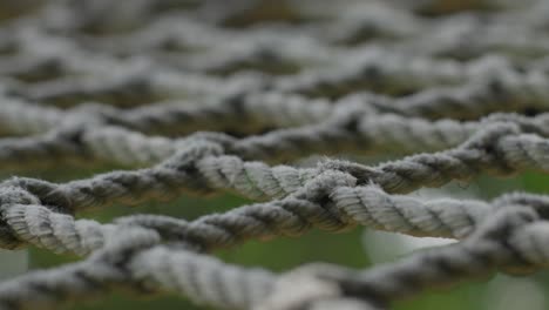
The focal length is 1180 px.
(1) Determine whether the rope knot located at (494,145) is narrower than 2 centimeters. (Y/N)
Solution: N
